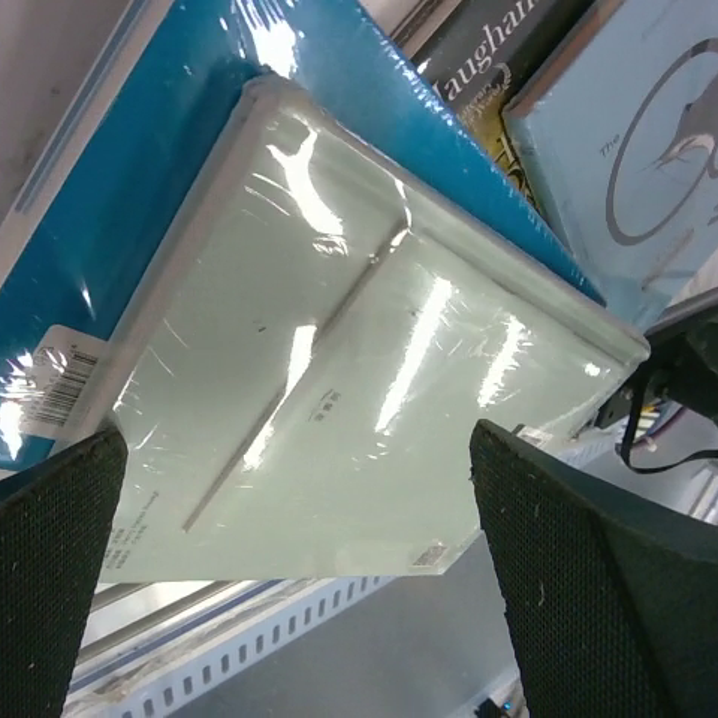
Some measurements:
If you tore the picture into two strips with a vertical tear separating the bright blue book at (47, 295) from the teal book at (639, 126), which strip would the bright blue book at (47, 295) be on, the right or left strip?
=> left
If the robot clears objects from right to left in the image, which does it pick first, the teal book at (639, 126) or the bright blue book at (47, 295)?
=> the teal book
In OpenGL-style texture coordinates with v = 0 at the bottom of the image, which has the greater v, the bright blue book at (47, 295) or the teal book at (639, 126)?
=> the teal book
